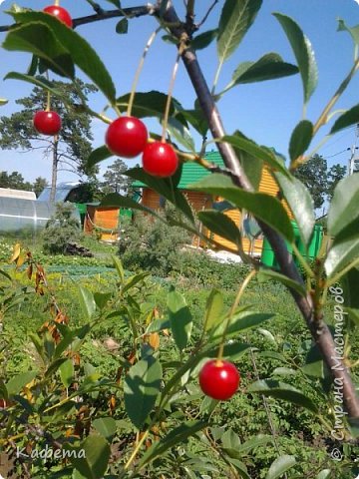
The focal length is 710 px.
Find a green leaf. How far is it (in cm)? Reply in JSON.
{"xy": [71, 48], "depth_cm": 30.1}
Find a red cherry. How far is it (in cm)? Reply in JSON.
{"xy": [127, 137], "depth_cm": 30.2}
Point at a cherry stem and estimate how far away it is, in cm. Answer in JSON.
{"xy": [171, 93], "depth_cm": 30.4}
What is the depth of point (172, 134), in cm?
33.4
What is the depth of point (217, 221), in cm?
34.2
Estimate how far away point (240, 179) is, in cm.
32.8
